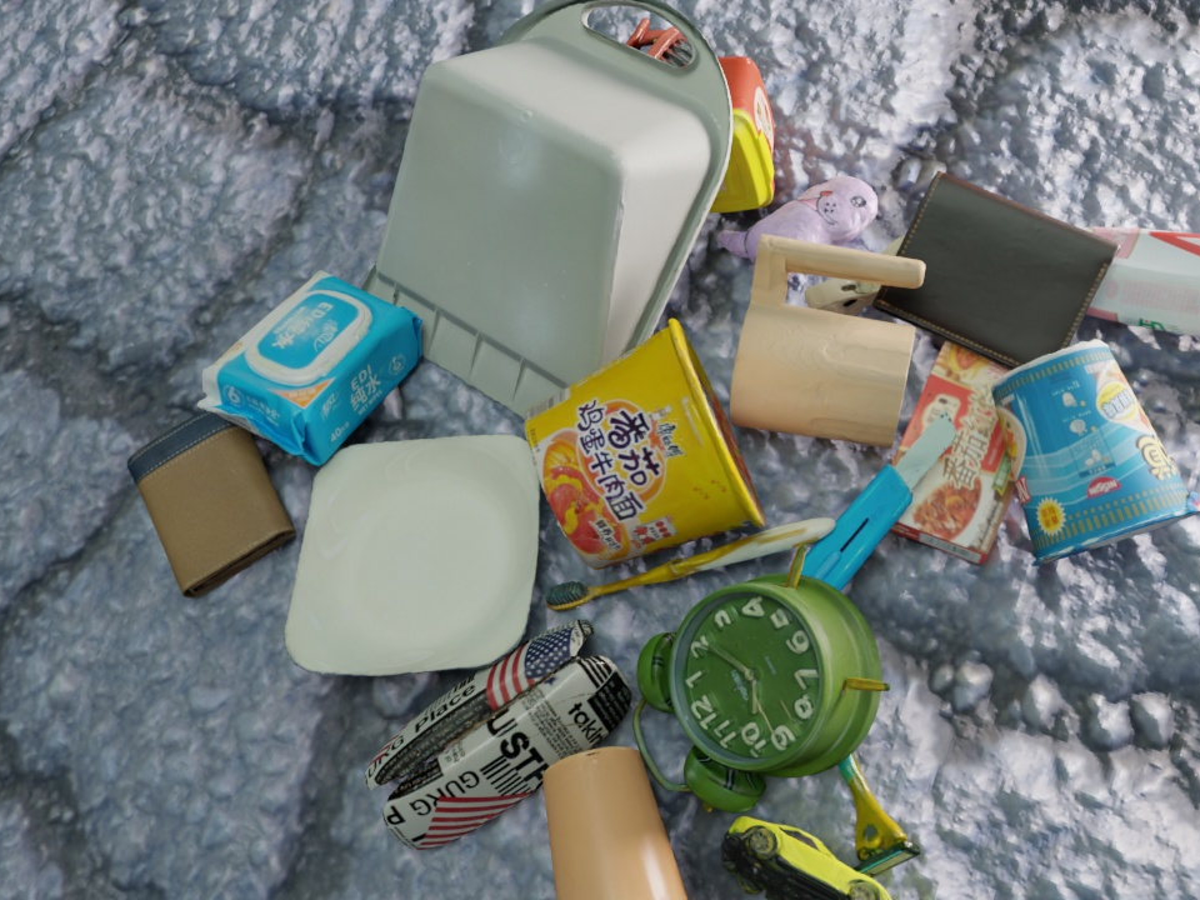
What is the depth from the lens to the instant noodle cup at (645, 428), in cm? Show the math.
Edges: (667, 323), (762, 526)
Real size across the view ~ 13.8 cm
Size in pixels = sqrt((762 - 667)**2 + (526 - 323)**2) = 224 px
Focal length ~ 1150 px
Distance = focal length * real size / size in pixels = 1150 * 13.8 / 224 = 70.8 cm
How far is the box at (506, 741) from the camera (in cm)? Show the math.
Edges: (395, 837), (622, 674)
Real size across the view ~ 16.8 cm
Size in pixels = sqrt((622 - 395)**2 + (837 - 674)**2) = 279 px
Distance = focal length * real size / size in pixels = 1150 * 16.8 / 279 = 69.2 cm
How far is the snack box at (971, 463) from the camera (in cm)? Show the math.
Edges: (995, 363), (928, 545)
Real size across the view ~ 12.3 cm
Size in pixels = sqrt((995 - 928)**2 + (545 - 363)**2) = 194 px
Distance = focal length * real size / size in pixels = 1150 * 12.3 / 194 = 72.9 cm
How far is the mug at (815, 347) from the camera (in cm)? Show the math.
Edges: (840, 246), (810, 436)
Real size across the view ~ 12.1 cm
Size in pixels = sqrt((840 - 810)**2 + (436 - 246)**2) = 192 px
Distance = focal length * real size / size in pixels = 1150 * 12.1 / 192 = 72.5 cm
